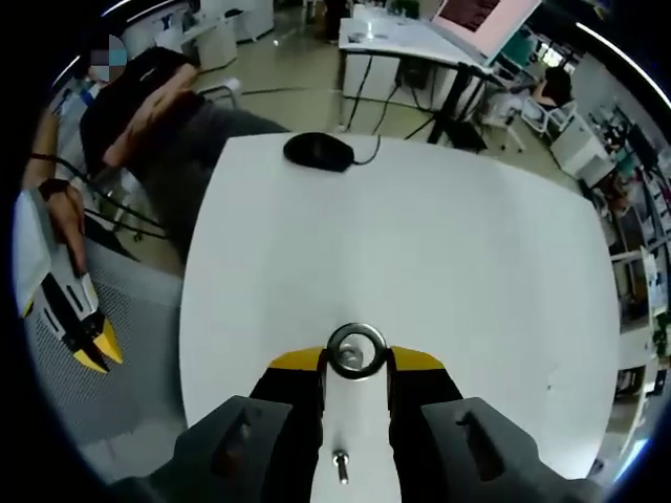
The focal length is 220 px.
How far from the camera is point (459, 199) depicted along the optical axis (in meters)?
0.333

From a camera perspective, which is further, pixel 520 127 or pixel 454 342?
pixel 520 127

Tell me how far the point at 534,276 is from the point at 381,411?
0.343 meters

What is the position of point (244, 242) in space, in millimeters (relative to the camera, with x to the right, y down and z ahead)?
(-139, -10, 270)

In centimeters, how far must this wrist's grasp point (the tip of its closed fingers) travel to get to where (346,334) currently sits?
1.4

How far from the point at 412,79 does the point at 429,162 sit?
219.8 centimetres

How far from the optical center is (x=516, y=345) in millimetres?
252

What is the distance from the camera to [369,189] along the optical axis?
31.8 centimetres

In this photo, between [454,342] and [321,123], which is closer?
[454,342]

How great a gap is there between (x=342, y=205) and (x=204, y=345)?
264mm

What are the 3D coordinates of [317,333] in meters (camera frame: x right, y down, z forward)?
(-0.038, 0.096, 0.240)

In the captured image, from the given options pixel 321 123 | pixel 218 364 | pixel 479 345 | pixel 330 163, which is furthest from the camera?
pixel 321 123

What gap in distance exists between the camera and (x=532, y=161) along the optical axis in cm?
173.9

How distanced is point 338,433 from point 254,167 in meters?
0.396

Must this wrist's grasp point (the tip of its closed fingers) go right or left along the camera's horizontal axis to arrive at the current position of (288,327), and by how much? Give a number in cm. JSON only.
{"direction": "left", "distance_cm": 8.2}

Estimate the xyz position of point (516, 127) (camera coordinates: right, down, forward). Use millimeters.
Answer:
(2108, -1565, 1893)

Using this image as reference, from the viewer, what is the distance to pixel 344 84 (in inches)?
60.89

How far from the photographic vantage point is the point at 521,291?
285mm

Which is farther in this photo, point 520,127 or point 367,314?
point 520,127

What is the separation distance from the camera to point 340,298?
0.258 metres

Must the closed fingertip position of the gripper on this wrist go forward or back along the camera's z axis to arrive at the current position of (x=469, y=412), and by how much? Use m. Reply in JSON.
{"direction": "back", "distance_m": 0.082}

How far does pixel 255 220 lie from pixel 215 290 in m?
0.109

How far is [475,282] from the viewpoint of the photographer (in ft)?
0.927

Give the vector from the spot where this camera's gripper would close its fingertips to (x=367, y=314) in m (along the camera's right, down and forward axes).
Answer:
(0.009, 0.021, 0.126)

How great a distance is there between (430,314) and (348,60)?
1960 millimetres

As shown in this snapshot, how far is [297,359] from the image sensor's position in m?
0.089

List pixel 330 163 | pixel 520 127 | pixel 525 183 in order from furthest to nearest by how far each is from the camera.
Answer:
1. pixel 520 127
2. pixel 525 183
3. pixel 330 163
